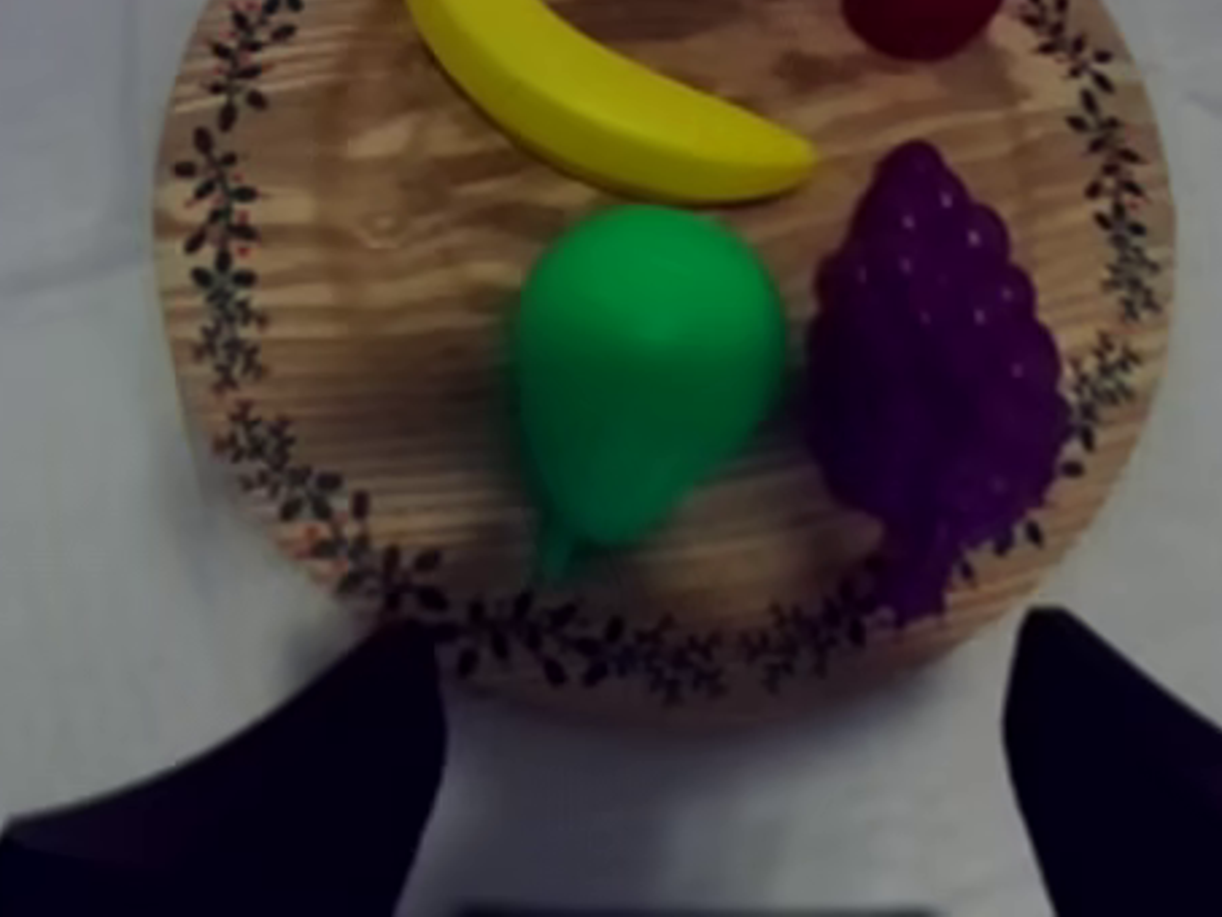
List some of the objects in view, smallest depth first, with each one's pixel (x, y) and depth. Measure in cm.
- green toy pear: [651, 343]; 22.7 cm
- purple toy grapes: [937, 411]; 23.7 cm

